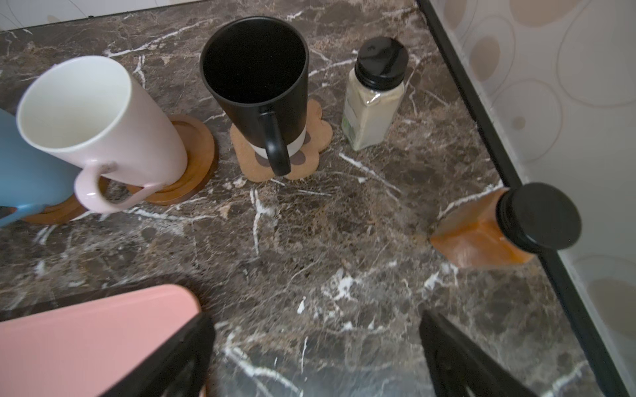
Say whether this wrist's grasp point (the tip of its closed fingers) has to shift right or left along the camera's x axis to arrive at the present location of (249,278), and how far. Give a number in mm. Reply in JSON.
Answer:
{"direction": "left", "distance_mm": 70}

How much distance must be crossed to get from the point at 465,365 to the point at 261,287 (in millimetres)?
195

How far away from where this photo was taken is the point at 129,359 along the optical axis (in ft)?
0.684

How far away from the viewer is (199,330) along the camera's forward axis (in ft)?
0.277

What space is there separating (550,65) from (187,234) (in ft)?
1.491

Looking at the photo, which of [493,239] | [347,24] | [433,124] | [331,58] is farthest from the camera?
[347,24]

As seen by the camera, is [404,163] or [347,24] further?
[347,24]

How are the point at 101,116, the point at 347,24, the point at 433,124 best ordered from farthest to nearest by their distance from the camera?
the point at 347,24, the point at 433,124, the point at 101,116

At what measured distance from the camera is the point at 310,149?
0.888 feet

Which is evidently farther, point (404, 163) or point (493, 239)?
point (404, 163)

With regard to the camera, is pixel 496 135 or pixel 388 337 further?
pixel 496 135

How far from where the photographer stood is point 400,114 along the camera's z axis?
0.289m

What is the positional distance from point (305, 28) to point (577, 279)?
17.79 inches

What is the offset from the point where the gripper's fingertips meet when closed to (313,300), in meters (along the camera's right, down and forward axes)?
(-0.004, 0.047, 0.130)

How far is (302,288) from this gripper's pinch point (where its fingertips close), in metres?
0.139

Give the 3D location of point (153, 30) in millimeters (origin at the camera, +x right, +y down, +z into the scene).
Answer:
(-254, -240, 343)

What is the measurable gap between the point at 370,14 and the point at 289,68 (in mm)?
226

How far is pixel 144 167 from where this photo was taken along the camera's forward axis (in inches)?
7.90

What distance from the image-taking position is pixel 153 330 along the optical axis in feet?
0.699

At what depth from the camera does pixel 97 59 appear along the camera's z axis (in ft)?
0.582

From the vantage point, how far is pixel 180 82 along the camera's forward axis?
1.021 feet

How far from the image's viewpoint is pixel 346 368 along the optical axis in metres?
0.206

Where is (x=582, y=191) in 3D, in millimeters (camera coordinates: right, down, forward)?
(299, -6, 252)

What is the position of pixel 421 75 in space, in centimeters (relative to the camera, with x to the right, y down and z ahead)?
(14.4, -15.8, 30.9)

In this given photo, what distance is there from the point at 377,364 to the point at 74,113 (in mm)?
341

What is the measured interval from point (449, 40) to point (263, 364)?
516 mm

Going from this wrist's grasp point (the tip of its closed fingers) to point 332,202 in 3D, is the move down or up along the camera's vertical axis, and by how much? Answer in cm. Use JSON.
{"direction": "up", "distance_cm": 4.4}
